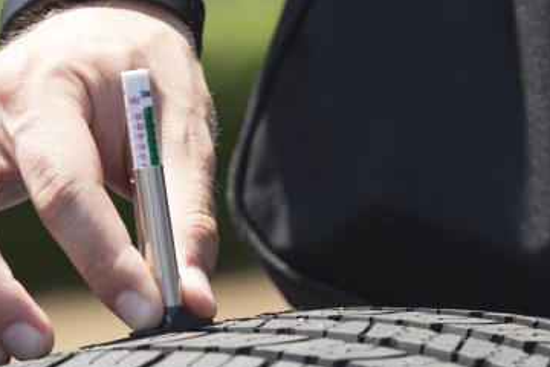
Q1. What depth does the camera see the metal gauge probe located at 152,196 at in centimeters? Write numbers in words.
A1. seventy-four centimetres

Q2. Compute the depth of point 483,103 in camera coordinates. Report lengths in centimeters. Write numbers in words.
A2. eighty-two centimetres

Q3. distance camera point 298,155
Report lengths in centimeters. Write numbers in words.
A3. eighty-six centimetres

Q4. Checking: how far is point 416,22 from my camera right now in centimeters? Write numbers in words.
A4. eighty-three centimetres

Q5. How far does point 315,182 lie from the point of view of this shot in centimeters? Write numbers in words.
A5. eighty-five centimetres

